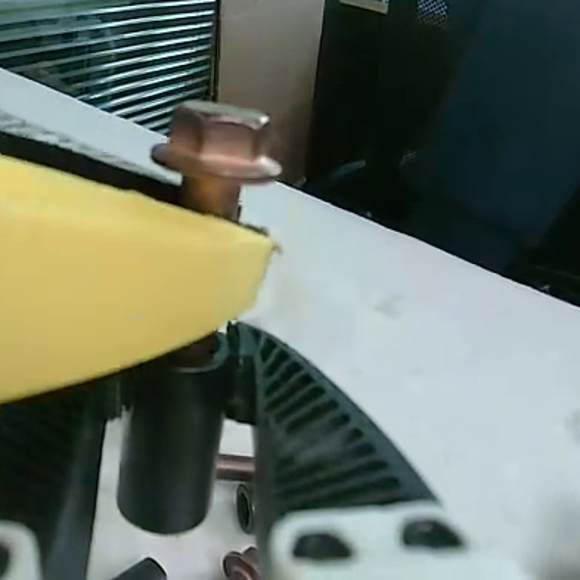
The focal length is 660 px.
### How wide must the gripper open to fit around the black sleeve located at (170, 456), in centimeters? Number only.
1.7

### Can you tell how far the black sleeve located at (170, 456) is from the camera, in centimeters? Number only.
11.7

